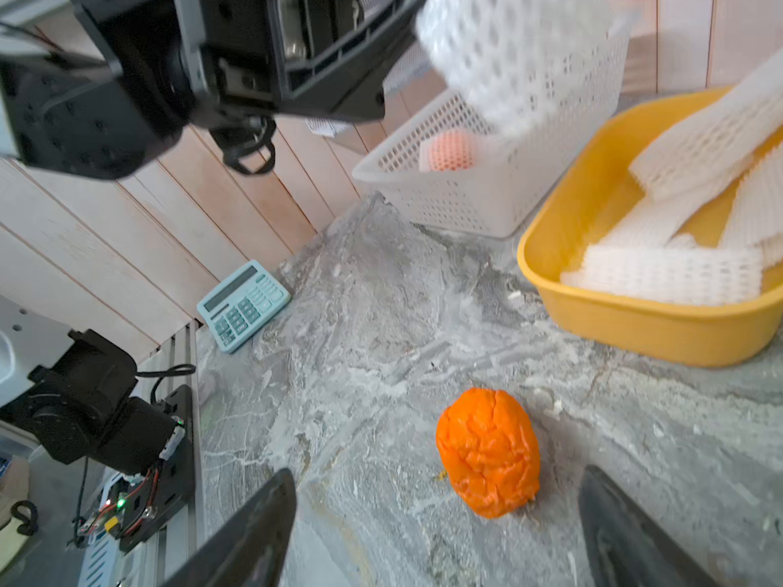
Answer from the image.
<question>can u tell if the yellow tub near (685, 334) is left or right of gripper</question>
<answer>right</answer>
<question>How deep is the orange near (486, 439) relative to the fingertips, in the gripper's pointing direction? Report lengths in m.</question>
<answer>0.071</answer>
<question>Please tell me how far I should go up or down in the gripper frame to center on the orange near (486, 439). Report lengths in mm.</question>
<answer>down: 63</answer>
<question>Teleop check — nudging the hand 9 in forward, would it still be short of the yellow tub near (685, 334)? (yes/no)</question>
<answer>no</answer>
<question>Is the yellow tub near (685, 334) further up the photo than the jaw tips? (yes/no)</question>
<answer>yes</answer>
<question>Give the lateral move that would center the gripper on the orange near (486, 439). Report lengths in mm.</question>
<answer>right: 23</answer>
